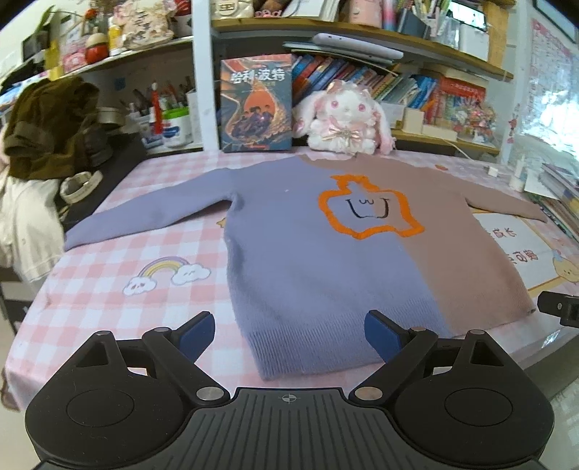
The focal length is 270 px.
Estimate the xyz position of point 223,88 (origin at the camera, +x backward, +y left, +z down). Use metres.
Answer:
(-0.524, 0.152, -0.366)

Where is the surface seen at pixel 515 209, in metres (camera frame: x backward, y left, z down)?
(-0.419, -0.474, -0.084)

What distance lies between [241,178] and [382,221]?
0.233 metres

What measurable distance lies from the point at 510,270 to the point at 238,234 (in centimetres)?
35.3

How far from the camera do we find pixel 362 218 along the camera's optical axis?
14.08 inches

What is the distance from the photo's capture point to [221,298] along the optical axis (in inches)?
10.09

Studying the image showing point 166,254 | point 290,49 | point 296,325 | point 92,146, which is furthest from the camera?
point 290,49

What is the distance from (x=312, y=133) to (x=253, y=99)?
0.510 ft

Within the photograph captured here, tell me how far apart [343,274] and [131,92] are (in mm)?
843

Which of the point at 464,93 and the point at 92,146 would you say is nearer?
the point at 92,146

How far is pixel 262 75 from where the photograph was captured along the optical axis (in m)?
0.505

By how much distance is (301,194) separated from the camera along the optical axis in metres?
0.396

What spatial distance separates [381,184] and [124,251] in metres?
0.406

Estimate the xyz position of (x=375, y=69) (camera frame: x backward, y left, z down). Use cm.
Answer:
(-60.4, -23.5, -50.0)

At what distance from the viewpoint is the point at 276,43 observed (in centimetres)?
66.1

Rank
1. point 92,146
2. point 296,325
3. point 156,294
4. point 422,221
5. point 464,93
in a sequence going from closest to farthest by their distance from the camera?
1. point 296,325
2. point 156,294
3. point 422,221
4. point 92,146
5. point 464,93

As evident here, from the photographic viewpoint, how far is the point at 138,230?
343 millimetres

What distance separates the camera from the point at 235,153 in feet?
1.919

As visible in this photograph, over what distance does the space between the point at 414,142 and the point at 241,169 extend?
508 mm

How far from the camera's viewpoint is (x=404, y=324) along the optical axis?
0.220m

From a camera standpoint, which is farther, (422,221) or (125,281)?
(422,221)

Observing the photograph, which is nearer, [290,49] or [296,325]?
[296,325]

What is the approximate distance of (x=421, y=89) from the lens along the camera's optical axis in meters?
0.624
